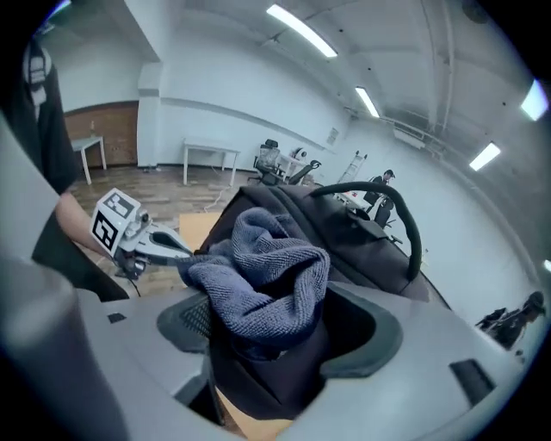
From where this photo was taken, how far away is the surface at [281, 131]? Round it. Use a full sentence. By my estimate, the surface at [281, 131] is 11 ft from the camera.
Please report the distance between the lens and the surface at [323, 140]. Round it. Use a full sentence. Relative to the camera, the surface at [323, 140] sits at a depth of 13 ft.
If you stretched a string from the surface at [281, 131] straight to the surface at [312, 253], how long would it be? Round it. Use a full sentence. A string stretched from the surface at [281, 131] to the surface at [312, 253] would measure 13 ft.
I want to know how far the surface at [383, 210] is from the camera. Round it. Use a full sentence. In this image, the depth of the surface at [383, 210] is roughly 5 ft.
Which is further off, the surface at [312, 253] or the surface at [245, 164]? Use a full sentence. Comparing the surface at [312, 253] with the surface at [245, 164], the object at greater depth is the surface at [245, 164].
